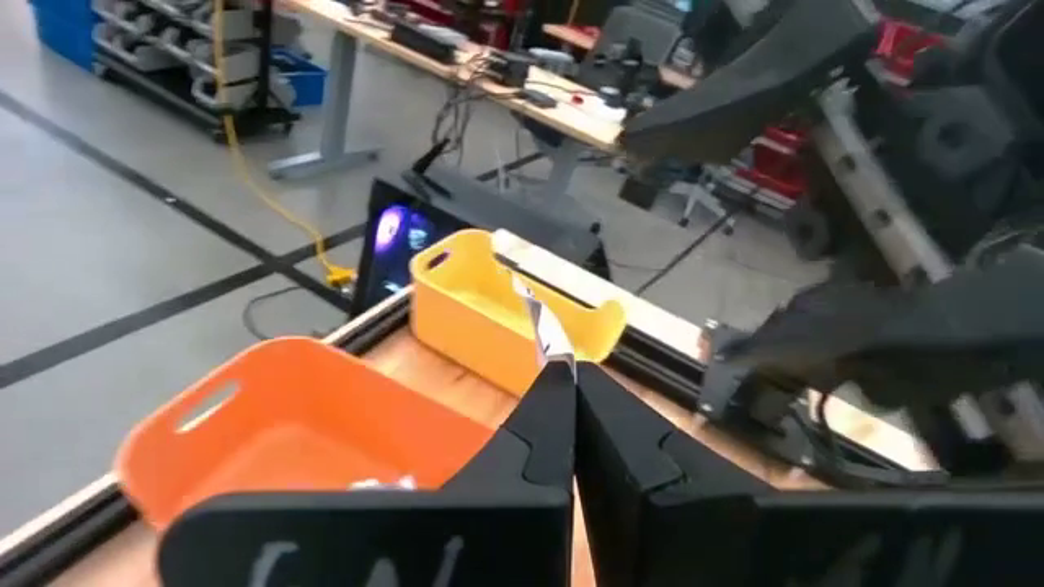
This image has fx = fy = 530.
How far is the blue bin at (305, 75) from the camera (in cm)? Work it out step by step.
Actual span ~ 31.4 cm
Opposite edges: (297, 56), (317, 105)
Span in the image = sqrt((317 - 297)**2 + (105 - 56)**2) = 53 px
Distance from the camera = focal length * actual span / span in the image = 530 * 31.4 / 53 = 314.0 cm
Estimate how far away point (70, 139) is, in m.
2.166
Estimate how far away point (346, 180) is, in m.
2.650
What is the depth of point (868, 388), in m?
0.154
